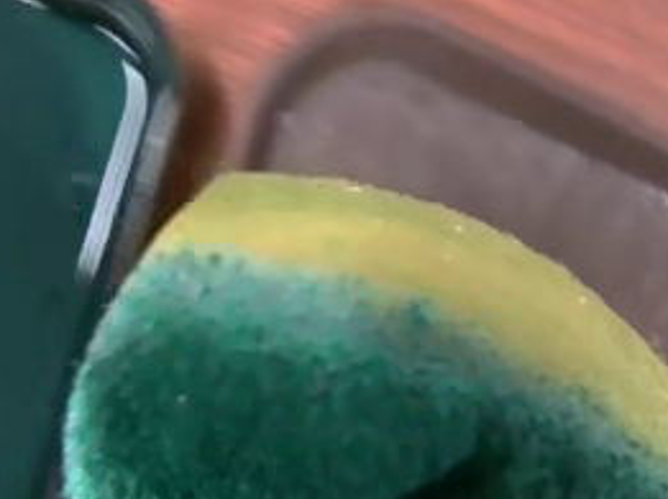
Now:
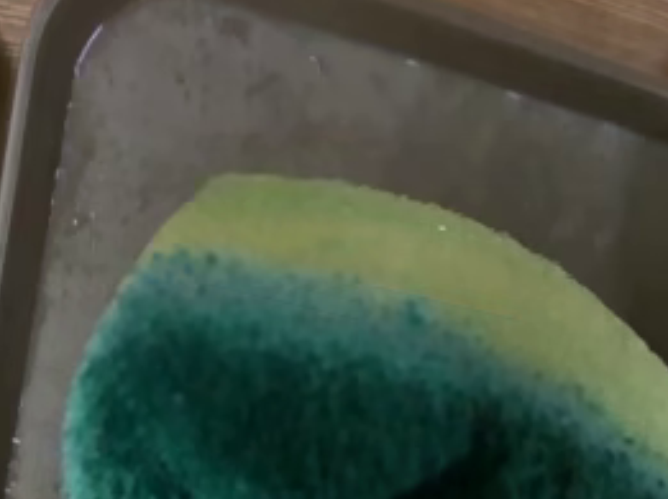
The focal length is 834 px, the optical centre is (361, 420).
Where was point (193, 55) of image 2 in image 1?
[384, 121]
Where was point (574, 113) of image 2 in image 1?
out of view
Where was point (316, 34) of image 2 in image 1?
[491, 116]
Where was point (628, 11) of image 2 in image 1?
out of view
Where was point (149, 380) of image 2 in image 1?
on the gripper
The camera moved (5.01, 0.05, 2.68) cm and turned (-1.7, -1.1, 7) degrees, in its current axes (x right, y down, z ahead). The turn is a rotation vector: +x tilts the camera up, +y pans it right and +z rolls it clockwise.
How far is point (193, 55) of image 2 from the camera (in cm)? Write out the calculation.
Same point in image 1: (384, 121)
Lens distortion: small
With the camera's turn undone = (384, 121) rotated by (1.7, 1.1, -7) degrees = (362, 91)
Parallax in x = 362 - 193 = 169 px
Pixels from centre = 362 - 361 = 1 px
Depth = (focal length * move right - pixels from centre * move ahead) / parallax = (834 * 5.01 - 1 * 2.68) / 169 = (4178.34 - 2.68) / 169 = 4175.66 / 169 = 24.7 cm
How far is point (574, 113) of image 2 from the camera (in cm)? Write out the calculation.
Same point in image 1: out of view, so can't triangulate
Depth: about 28.3 cm
